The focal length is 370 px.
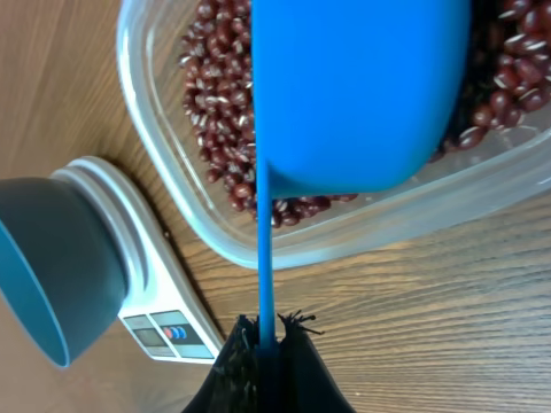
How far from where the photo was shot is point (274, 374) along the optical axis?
6.8 cm

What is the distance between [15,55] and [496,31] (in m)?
0.46

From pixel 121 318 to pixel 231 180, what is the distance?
12.93 inches

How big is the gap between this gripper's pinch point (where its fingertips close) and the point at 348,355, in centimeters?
16.5

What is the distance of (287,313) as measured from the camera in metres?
0.27

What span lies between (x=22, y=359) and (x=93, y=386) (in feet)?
1.16

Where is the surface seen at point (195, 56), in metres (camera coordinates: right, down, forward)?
(-0.033, -0.063, 0.155)

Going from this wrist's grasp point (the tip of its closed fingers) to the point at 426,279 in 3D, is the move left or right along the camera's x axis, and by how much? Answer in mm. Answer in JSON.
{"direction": "right", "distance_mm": 75}

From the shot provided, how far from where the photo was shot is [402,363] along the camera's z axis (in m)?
0.21

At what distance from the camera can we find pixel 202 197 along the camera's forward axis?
0.526 feet

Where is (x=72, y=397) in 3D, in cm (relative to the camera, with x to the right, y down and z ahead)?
(-48.9, 46.1, 89.9)

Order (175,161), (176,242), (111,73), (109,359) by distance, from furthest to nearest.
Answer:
1. (109,359)
2. (176,242)
3. (111,73)
4. (175,161)

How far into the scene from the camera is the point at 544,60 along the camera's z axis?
8.9 centimetres

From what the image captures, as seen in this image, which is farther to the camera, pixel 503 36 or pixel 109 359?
pixel 109 359

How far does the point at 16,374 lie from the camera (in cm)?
91.4

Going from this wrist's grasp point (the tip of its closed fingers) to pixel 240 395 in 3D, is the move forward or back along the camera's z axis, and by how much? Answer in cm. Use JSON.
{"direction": "back", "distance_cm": 3.6}

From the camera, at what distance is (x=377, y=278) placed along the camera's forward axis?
0.669ft

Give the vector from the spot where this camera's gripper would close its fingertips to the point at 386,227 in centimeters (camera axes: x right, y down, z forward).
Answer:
(3.0, -2.8, 1.1)

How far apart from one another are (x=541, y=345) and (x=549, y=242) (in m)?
0.05

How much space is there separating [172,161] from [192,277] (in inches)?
7.55

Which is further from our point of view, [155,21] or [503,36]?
[155,21]

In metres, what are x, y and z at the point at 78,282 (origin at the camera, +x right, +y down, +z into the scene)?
(-0.142, 0.055, 0.269)

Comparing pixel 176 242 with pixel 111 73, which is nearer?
pixel 111 73

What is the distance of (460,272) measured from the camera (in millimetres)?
172

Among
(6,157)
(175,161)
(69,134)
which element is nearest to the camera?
(175,161)

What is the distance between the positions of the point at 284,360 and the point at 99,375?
2.356 feet

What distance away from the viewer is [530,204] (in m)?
0.14
